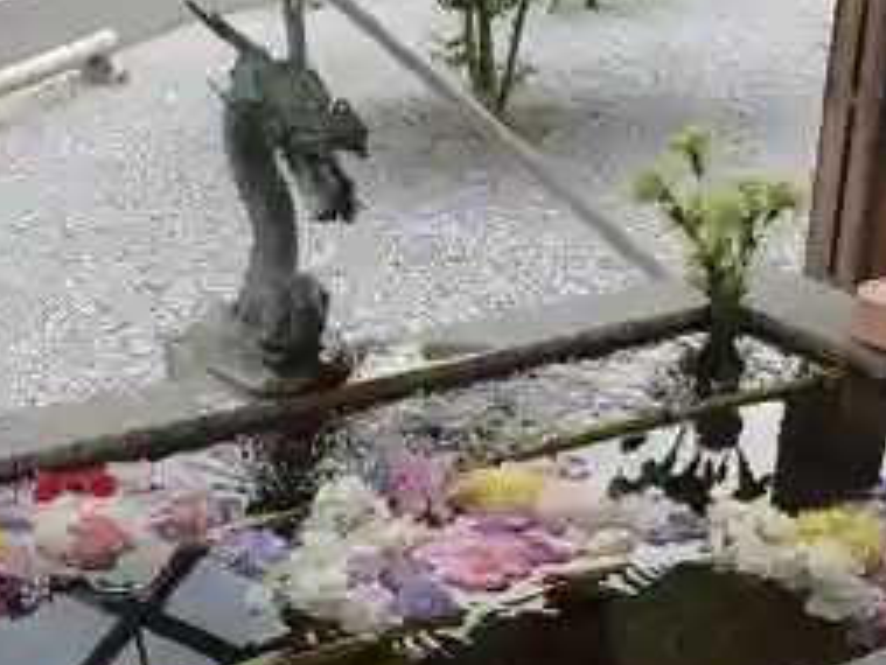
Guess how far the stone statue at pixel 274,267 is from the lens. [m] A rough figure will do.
About 2.45 meters
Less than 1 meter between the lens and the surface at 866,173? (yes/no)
No
